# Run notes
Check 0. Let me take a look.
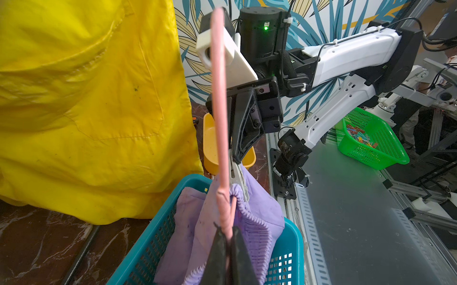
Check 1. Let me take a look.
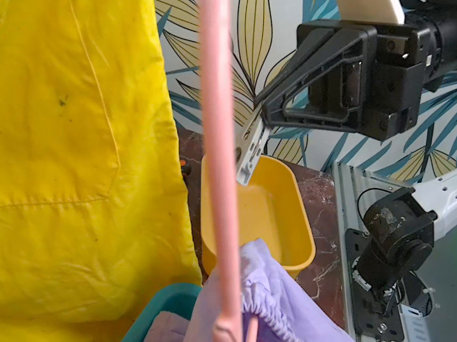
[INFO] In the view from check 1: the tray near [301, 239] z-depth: 513 mm
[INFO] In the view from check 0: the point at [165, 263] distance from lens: 271 mm
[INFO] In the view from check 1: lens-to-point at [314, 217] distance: 637 mm
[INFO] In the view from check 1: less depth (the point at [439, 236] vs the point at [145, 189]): The point at [145, 189]
